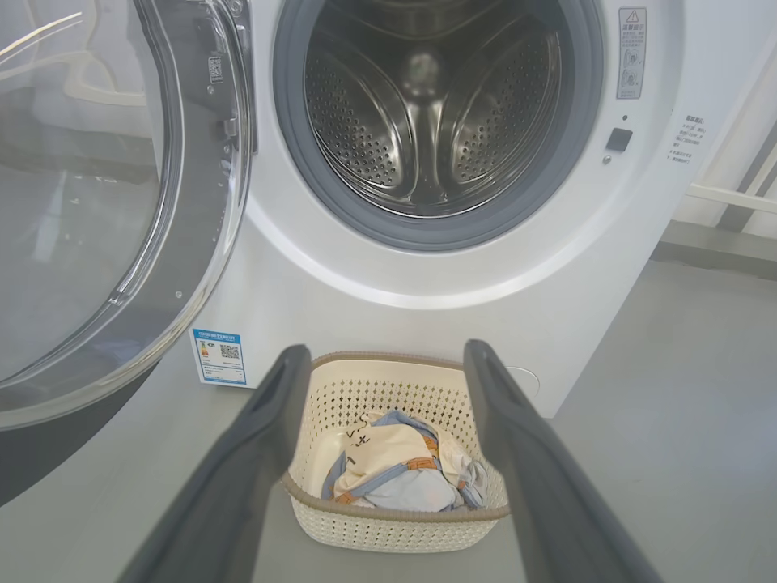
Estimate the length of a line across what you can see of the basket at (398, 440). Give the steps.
Actual size ≈ 22.7 cm
Opposite edges: (391, 551), (404, 356)
Size in pixels = √((404 − 391)² + (551 − 356)²) = 195 px
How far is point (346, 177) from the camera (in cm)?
44.9
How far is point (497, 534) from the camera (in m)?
0.501
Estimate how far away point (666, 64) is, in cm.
35.9
